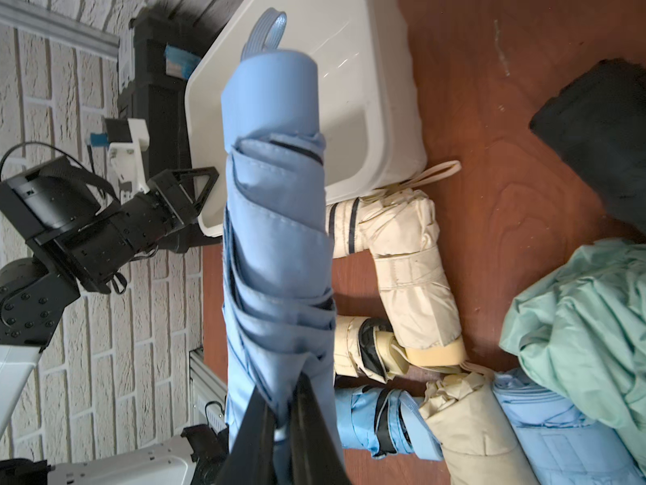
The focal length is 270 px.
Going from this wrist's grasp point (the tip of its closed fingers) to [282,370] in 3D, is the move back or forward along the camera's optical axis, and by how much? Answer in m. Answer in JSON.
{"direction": "back", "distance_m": 0.018}

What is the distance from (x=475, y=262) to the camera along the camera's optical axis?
0.948 ft

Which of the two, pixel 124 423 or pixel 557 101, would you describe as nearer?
pixel 557 101

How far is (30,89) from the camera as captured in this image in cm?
46.1

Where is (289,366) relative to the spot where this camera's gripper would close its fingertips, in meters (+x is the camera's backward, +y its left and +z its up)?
(0.017, -0.004, 0.016)

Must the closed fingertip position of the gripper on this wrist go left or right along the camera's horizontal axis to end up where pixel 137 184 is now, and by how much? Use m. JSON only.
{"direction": "left", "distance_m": 0.232}

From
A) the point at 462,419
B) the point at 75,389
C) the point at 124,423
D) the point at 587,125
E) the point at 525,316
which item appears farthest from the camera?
the point at 124,423

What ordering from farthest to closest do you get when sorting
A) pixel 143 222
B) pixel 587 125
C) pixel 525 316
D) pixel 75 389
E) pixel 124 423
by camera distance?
1. pixel 124 423
2. pixel 75 389
3. pixel 143 222
4. pixel 525 316
5. pixel 587 125

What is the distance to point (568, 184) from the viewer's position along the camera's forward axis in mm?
246

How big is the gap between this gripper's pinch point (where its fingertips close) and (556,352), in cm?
19.3

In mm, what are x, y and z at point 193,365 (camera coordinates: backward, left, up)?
(-741, 377, -330)

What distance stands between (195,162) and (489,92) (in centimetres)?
38.7

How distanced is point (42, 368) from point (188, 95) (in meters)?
0.618

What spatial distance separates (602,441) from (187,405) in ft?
2.850

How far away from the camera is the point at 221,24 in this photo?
535 mm

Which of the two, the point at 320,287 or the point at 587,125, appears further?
the point at 587,125

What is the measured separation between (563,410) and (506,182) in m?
0.169

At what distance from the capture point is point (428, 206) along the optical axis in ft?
0.893

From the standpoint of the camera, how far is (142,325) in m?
0.652

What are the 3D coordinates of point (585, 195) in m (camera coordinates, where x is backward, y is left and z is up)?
(-0.241, -0.198, 0.034)

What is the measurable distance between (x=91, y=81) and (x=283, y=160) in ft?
2.476

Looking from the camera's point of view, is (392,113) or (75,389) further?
(75,389)

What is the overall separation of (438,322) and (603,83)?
0.183m

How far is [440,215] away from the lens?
30.4cm

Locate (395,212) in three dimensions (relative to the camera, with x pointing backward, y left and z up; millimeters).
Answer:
(-272, -67, 27)

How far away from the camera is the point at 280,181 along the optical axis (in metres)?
0.080

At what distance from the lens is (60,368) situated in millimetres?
525
